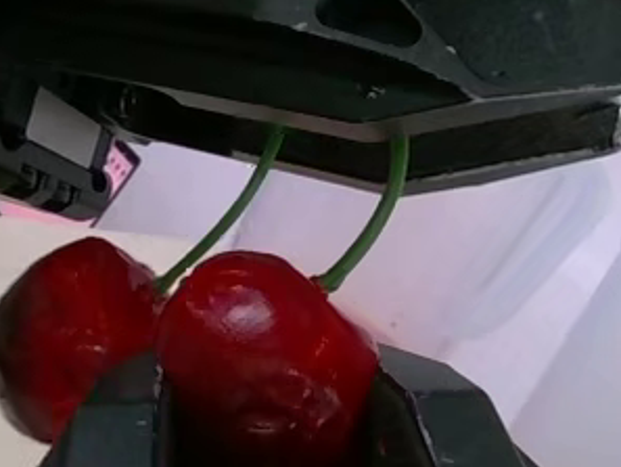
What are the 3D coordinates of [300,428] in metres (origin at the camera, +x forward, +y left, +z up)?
(0.081, 0.001, -0.019)

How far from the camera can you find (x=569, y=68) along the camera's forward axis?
0.271 ft

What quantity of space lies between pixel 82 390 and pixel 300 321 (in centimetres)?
3.1

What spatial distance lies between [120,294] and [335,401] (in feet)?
0.105

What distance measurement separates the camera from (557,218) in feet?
1.694

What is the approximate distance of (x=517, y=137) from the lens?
98mm

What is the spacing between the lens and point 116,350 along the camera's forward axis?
3.81 inches

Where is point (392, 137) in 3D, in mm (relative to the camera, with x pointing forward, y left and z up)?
(92, -8, 10)

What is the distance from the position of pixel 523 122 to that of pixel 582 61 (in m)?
0.015

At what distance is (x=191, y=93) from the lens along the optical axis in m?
0.093

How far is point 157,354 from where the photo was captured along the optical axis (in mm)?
86

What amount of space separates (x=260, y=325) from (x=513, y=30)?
0.037 meters

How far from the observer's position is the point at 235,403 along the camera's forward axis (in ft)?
0.263

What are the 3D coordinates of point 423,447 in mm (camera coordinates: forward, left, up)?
(72, -10, -19)

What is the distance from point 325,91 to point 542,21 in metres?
0.021

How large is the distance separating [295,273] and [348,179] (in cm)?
3.5

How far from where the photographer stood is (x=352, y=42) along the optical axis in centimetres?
8.3

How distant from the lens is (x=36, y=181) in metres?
0.121
